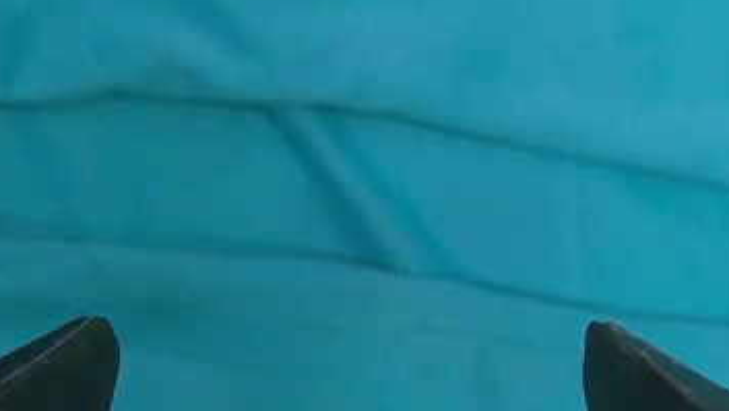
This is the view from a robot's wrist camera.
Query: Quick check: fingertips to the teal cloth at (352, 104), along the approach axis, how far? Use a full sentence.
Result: The gripper's remaining advance to be level with the teal cloth is 108 millimeters.
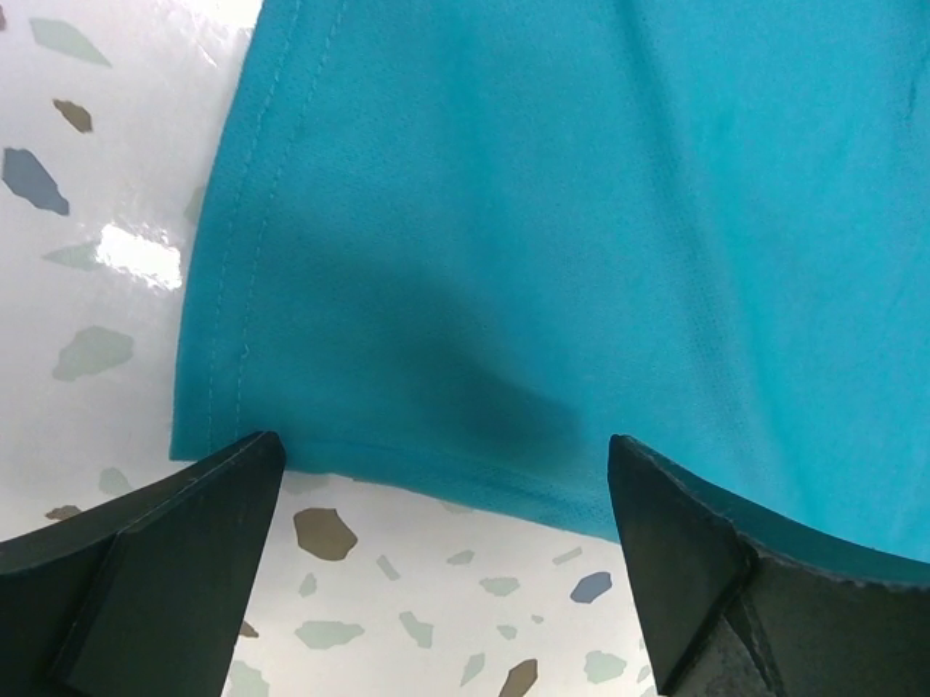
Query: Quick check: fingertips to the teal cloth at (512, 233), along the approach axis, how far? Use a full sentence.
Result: The gripper's remaining advance to be level with the teal cloth is 43 millimeters.
